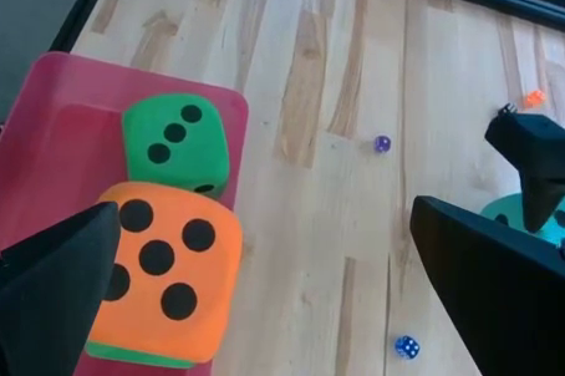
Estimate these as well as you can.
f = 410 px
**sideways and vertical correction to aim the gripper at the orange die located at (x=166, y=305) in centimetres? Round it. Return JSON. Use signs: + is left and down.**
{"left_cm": 4, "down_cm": 8}

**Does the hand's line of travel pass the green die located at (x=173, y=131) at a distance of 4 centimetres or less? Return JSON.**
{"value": false}

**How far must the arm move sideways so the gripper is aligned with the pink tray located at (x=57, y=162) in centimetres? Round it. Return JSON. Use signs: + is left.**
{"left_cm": 17}

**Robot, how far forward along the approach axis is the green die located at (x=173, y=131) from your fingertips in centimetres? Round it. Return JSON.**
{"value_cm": 20}

